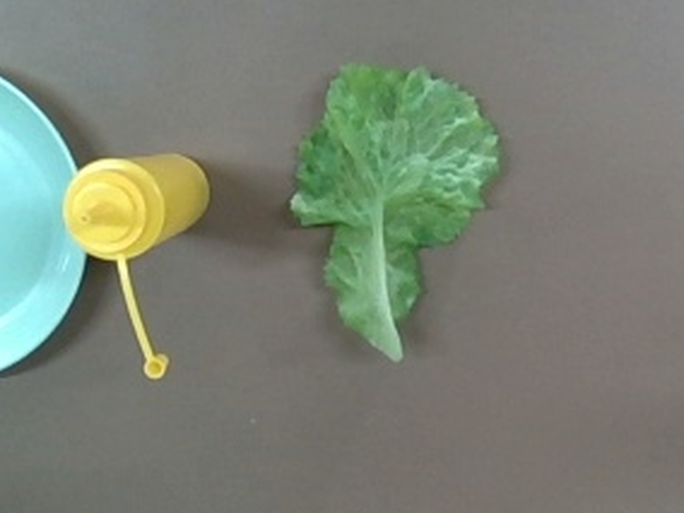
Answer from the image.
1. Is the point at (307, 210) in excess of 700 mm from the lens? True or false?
false
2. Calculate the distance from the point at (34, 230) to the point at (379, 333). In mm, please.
221 mm
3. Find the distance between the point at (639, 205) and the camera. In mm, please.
564 mm
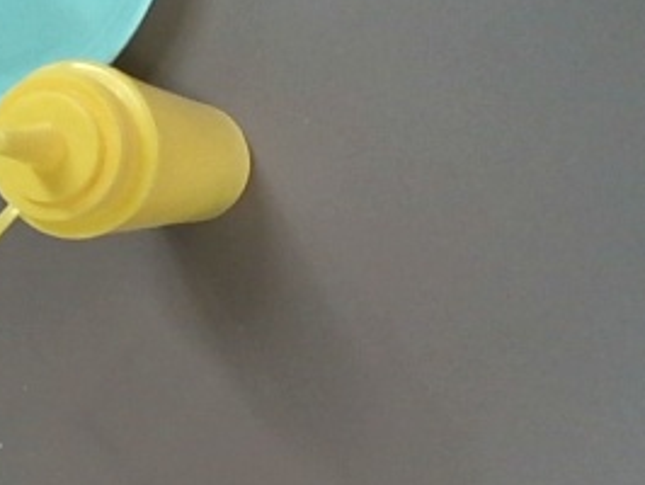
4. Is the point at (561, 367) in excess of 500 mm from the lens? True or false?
false
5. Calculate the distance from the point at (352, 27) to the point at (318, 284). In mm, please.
100 mm
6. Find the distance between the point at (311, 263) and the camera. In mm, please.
376 mm
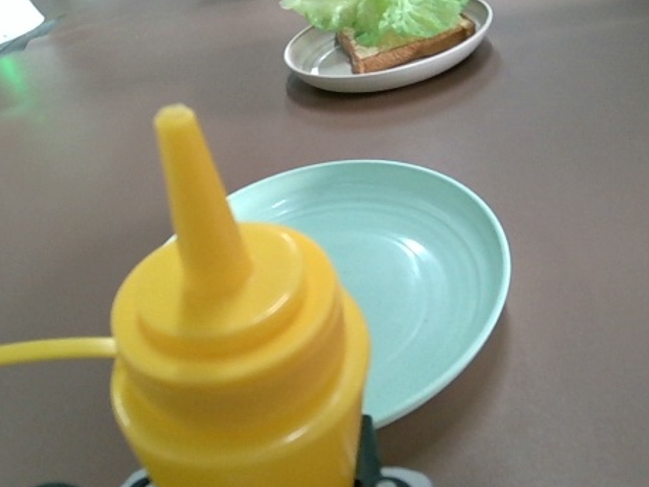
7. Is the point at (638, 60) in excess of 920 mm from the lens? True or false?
false
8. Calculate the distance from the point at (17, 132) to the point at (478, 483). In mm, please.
616 mm
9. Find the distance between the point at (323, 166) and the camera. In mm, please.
351 mm
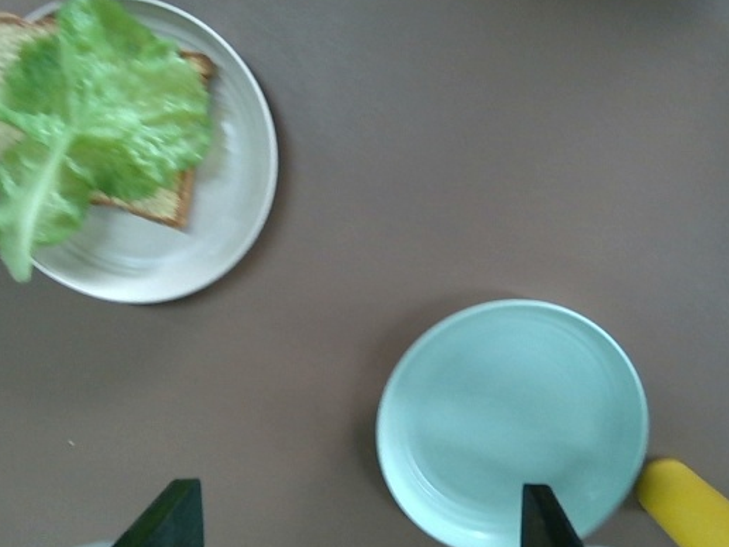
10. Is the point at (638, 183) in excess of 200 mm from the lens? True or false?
true
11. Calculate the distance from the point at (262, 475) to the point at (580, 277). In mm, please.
287 mm
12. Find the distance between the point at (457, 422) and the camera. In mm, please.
406 mm
